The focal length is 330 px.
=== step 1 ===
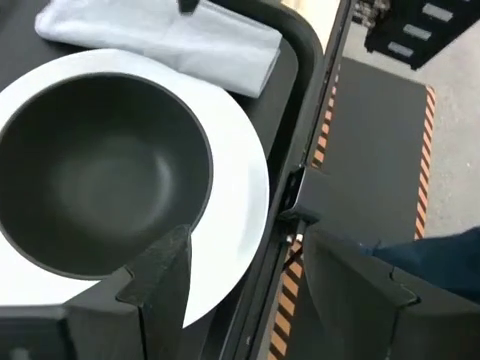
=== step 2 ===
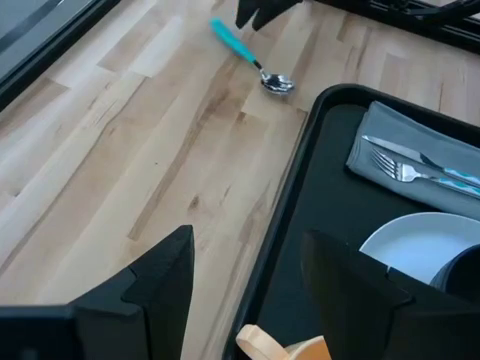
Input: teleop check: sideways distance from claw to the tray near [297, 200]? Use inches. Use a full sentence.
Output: The lateral move that lines the hand up with the tray near [297, 200] is 3.3 inches right.
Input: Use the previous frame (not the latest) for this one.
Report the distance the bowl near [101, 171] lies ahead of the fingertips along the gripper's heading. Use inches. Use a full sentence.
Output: Projected onto the approach axis, the distance from the fingertips to the bowl near [101, 171] comes to 6.9 inches.
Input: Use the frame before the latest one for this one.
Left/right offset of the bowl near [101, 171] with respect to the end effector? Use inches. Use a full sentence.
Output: The lateral shift required before the jaws line up with the bowl near [101, 171] is 4.5 inches left.
